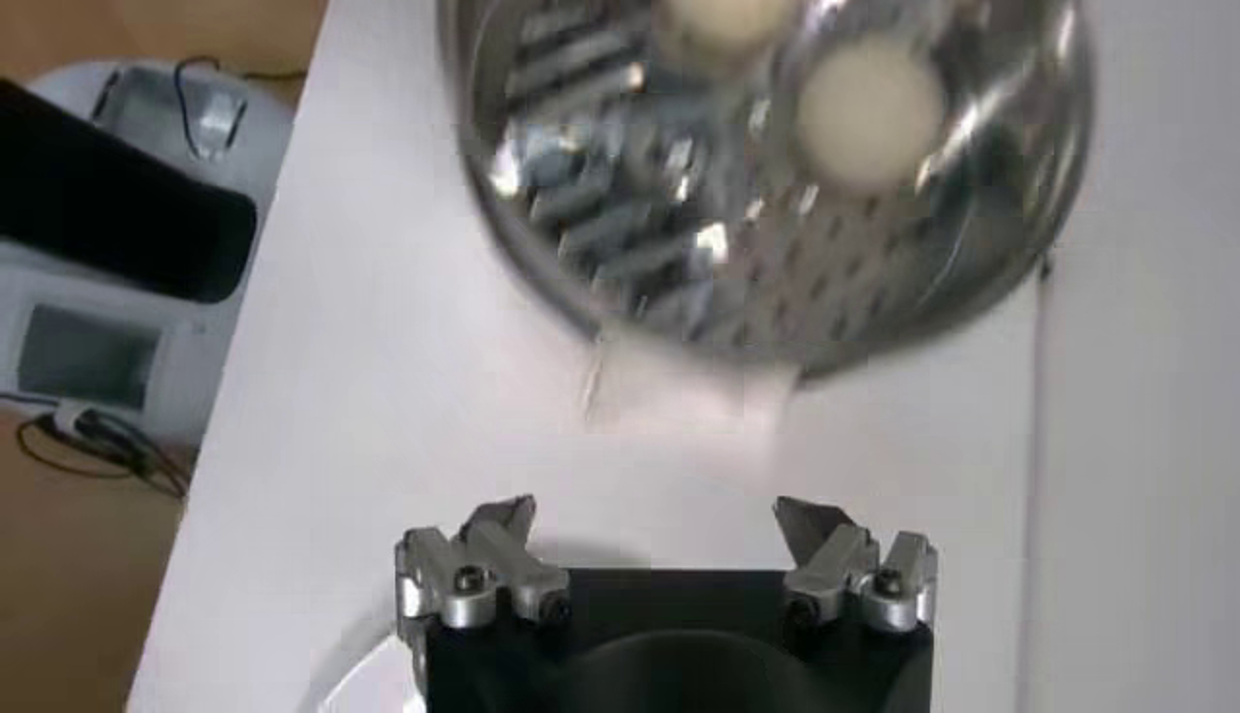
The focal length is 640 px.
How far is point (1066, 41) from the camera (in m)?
0.292
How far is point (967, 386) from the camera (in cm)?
49.2
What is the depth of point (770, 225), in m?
0.338
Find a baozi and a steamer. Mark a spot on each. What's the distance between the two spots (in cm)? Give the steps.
Baozi: at (872, 107), depth ≈ 30.7 cm
Steamer: at (640, 233), depth ≈ 32.7 cm
Gap in the image plane ≈ 12.7 cm
Depth gap = 32.7 - 30.7 = 2.0 cm
Total distance = √(gap in the image plane² + depth gap²) = √(12.7² + 2.0²) = 12.9 cm
